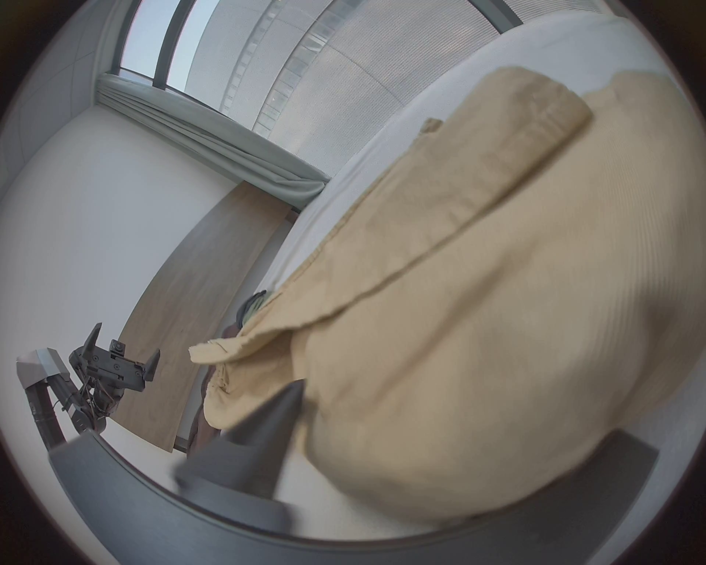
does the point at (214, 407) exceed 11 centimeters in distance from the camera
Yes.
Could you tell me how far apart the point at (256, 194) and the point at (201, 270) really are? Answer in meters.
0.622
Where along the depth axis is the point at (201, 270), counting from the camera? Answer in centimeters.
77.2
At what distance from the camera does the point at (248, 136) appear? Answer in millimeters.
826
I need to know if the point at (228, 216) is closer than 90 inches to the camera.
Yes.
